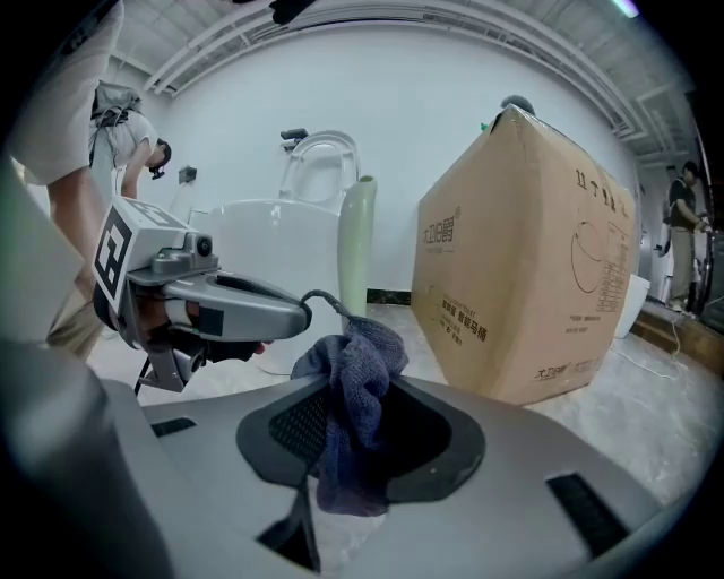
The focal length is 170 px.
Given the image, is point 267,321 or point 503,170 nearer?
point 267,321

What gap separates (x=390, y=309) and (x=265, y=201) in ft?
2.86

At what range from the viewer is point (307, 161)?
2.379 ft

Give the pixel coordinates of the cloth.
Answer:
(353, 363)

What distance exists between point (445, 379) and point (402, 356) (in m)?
0.46

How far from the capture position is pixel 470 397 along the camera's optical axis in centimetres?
6.4

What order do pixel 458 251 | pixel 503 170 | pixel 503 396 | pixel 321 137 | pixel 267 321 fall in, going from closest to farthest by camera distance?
pixel 267 321 < pixel 503 170 < pixel 503 396 < pixel 458 251 < pixel 321 137

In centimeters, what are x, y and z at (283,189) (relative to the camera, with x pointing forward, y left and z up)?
(68.4, 37.5, 47.1)

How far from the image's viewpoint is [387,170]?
2.966 ft

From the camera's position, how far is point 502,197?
24.4 cm

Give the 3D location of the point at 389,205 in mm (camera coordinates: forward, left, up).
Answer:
(957, -154, 513)

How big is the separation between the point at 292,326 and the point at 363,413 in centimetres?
7.7

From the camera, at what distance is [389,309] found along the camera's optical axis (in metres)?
1.02

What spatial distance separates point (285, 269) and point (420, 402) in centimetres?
32.1

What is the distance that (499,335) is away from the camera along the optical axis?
0.878 ft

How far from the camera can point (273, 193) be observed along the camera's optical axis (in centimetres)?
98.2

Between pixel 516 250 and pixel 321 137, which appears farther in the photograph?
pixel 321 137

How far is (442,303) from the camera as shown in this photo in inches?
20.96
